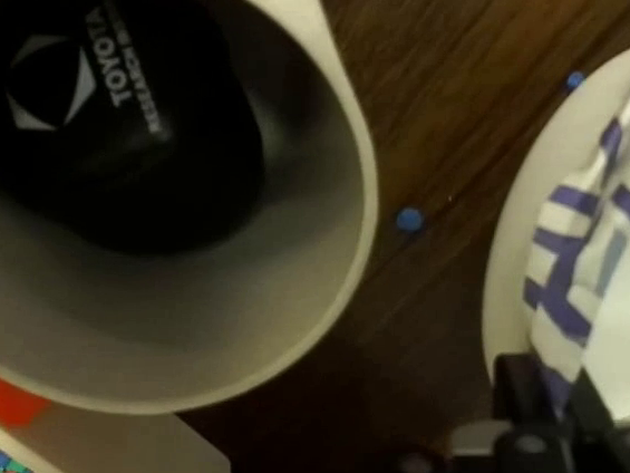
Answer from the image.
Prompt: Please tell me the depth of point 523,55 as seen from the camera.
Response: 240 millimeters

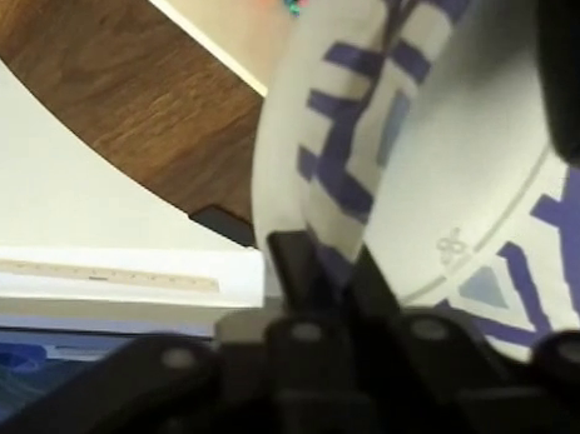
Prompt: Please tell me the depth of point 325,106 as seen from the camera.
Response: 152 millimeters

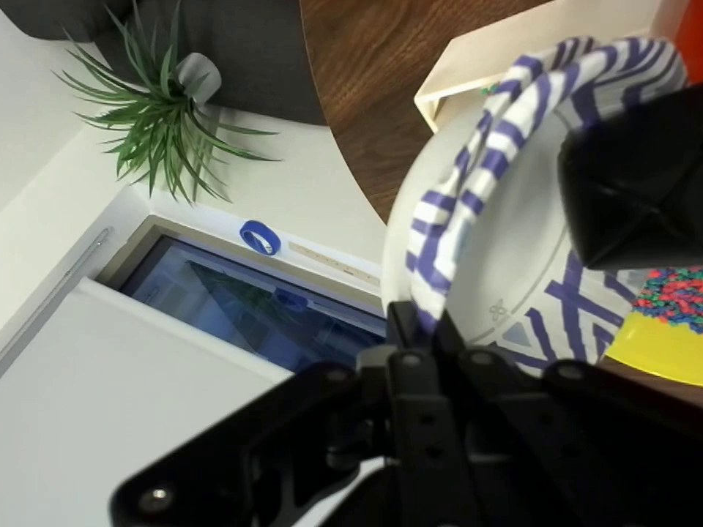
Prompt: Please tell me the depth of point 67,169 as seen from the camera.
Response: 1221 millimeters

